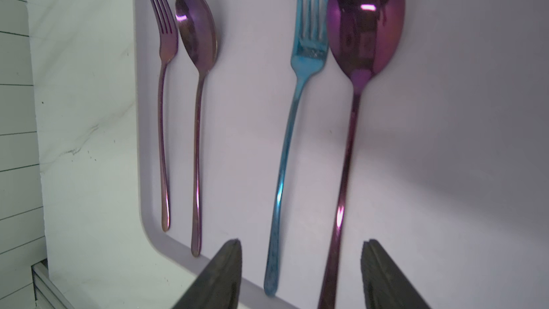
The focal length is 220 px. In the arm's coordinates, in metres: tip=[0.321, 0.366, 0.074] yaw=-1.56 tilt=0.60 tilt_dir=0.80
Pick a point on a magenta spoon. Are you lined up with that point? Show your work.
Magenta spoon: at (366, 18)
Going straight down, the gripper lands at: (340, 207)
Offset right in the image ≈ 0.018 m
Offset up in the image ≈ 0.098 m
Image right, in the arm's axes = (cos(yaw), sin(yaw)) = (cos(-1.56), sin(-1.56)) = (0.011, -1.000)
Image up, in the arm's axes = (-sin(yaw), cos(yaw)) = (1.000, 0.011)
Move = offset right × image right + offset up × image up = 0.018 × (0.011, -1.000) + 0.098 × (1.000, 0.011) = (0.098, -0.017) m
Target = tip + move = (0.321, 0.366) + (0.098, -0.017) = (0.419, 0.349) m
Distance to move = √(0.098² + (-0.017)²) = 0.099 m
Lined up (within 0.02 m)? 0.099 ≥ 0.02, so no
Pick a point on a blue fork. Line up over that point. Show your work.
Blue fork: at (291, 118)
Going straight down, the gripper lands at: (340, 207)
Offset right in the image ≈ -0.032 m
Offset up in the image ≈ 0.051 m
Image right, in the arm's axes = (cos(yaw), sin(yaw)) = (cos(-1.56), sin(-1.56)) = (0.011, -1.000)
Image up, in the arm's axes = (-sin(yaw), cos(yaw)) = (1.000, 0.011)
Move = offset right × image right + offset up × image up = -0.032 × (0.011, -1.000) + 0.051 × (1.000, 0.011) = (0.051, 0.033) m
Target = tip + move = (0.321, 0.366) + (0.051, 0.033) = (0.372, 0.399) m
Distance to move = √(0.051² + 0.033²) = 0.061 m
Already lined up (within 0.02 m)? 0.061 ≥ 0.02, so no
